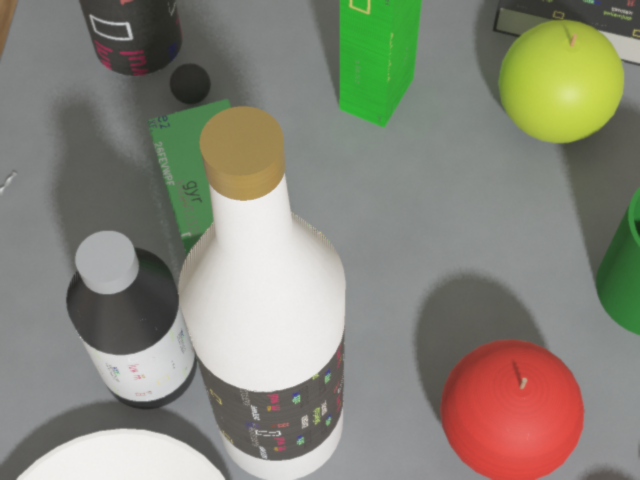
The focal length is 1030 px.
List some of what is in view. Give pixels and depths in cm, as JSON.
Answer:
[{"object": "bottle", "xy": [264, 306], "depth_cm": 43.1}]

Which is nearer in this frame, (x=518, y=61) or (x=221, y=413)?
(x=221, y=413)

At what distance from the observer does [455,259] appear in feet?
2.244

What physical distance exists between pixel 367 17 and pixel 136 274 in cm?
22.9

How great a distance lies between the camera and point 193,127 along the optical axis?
0.694 metres

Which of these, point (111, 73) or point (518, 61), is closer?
point (518, 61)

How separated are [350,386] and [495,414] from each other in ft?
0.372

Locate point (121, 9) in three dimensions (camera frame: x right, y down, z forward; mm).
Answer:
(-133, -155, 693)

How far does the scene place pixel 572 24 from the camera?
2.254ft

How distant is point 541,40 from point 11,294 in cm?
38.6

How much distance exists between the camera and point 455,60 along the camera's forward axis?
76.5 centimetres

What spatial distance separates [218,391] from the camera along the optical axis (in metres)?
0.507

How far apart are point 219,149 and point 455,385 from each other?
0.266 metres

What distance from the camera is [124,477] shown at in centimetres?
60.7

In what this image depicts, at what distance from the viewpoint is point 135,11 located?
69.8cm

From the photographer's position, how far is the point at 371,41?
0.661 m

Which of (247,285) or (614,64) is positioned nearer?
(247,285)

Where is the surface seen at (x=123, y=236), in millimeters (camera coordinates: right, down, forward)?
(-101, -2, 529)
